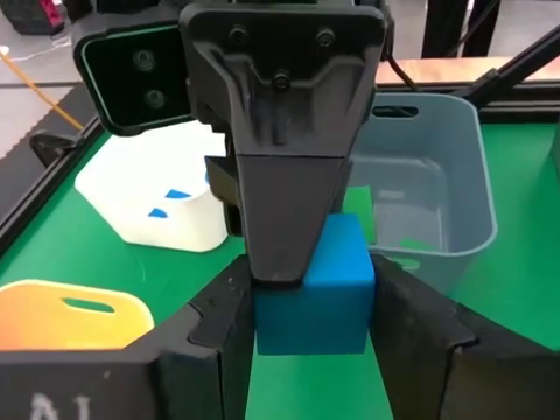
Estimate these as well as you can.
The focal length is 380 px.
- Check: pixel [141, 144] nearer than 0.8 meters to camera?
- yes
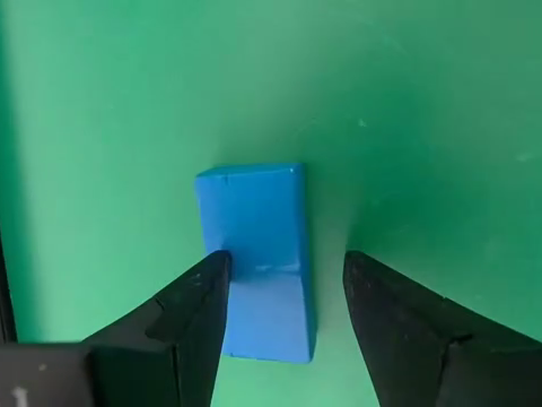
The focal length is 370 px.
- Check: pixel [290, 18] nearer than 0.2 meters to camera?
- yes
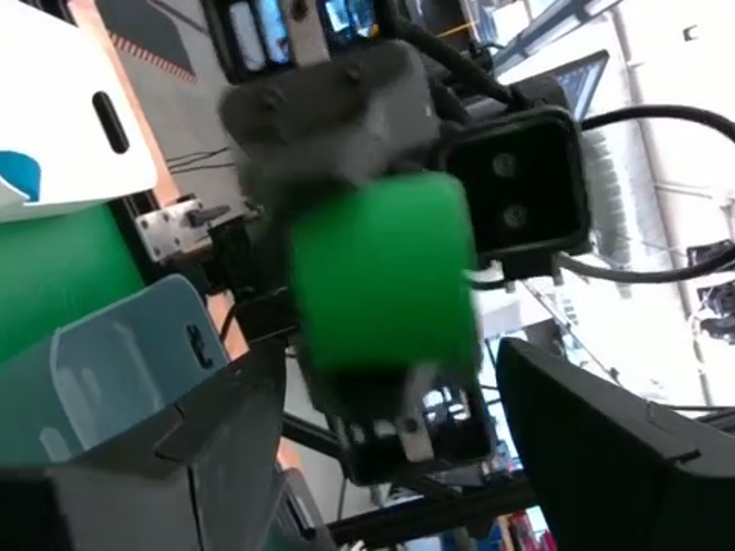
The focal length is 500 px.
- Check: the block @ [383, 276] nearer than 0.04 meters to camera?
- no
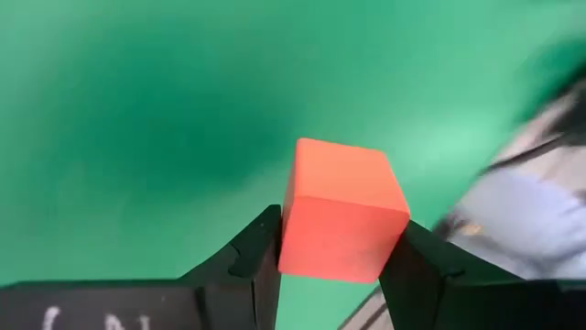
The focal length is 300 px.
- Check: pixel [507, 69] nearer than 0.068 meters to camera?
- no
